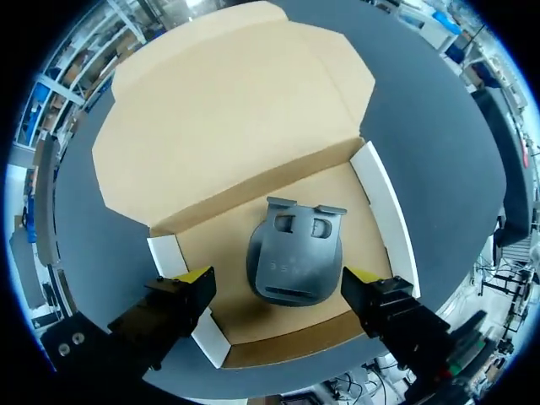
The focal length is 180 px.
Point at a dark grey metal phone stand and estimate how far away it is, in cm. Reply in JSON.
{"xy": [295, 253], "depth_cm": 13.2}
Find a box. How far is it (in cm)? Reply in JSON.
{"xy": [278, 126], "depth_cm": 11.9}
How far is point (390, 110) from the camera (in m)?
0.16
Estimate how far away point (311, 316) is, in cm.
14.9
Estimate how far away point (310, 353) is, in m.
0.11
